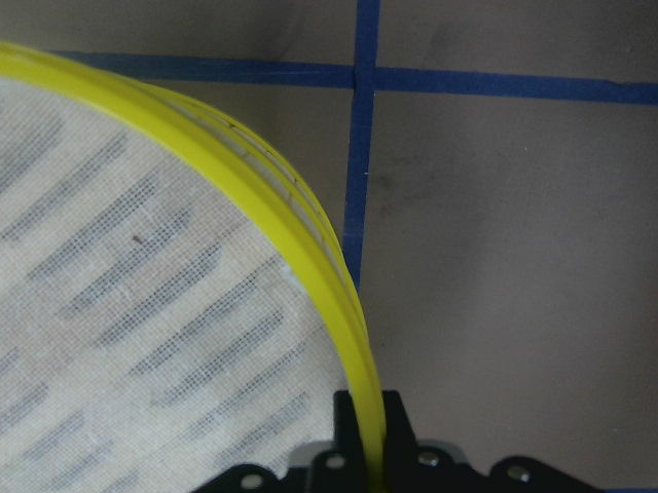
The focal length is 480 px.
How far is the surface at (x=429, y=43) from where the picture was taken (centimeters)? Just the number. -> 21.3
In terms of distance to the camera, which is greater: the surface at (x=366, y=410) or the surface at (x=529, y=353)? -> surface at (x=529, y=353)
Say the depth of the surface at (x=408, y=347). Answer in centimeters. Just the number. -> 25.8
